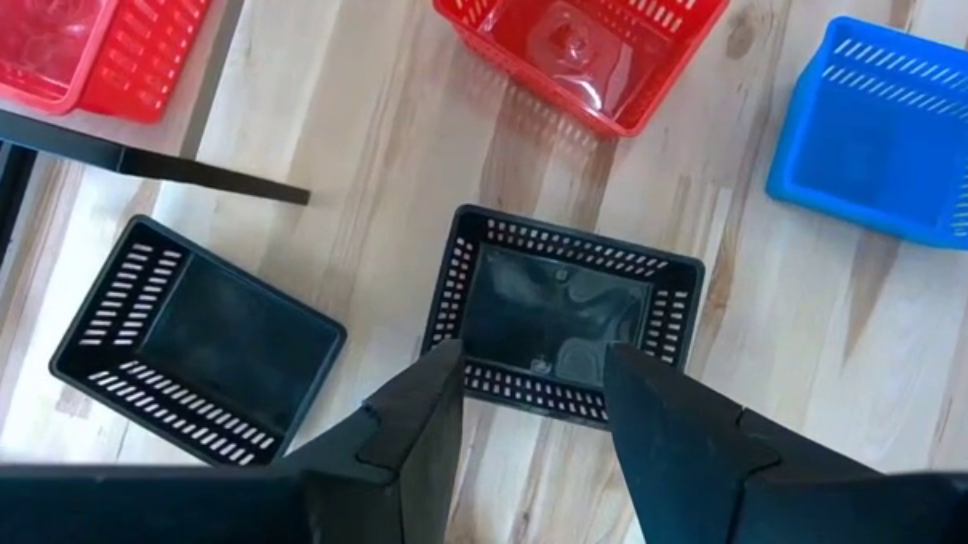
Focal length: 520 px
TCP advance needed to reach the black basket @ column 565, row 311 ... 24.3 centimetres.
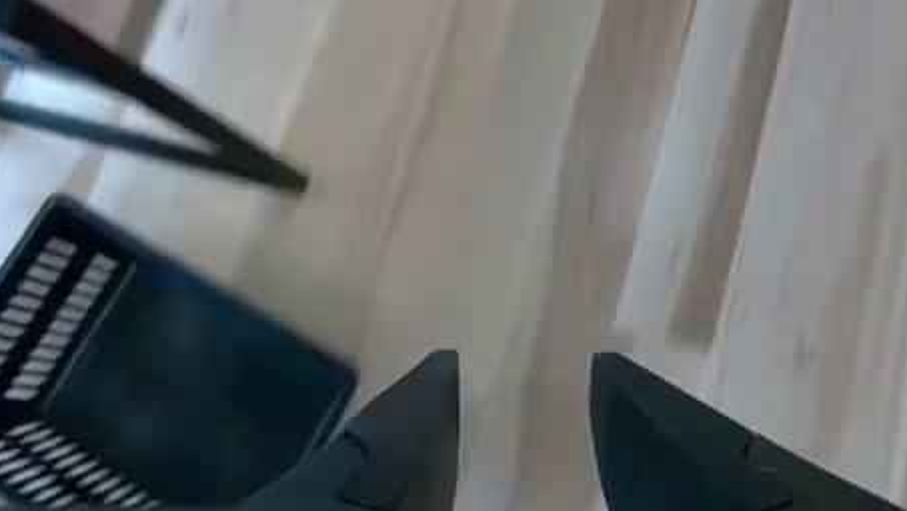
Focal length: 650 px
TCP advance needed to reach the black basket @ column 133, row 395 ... 17.0 centimetres.
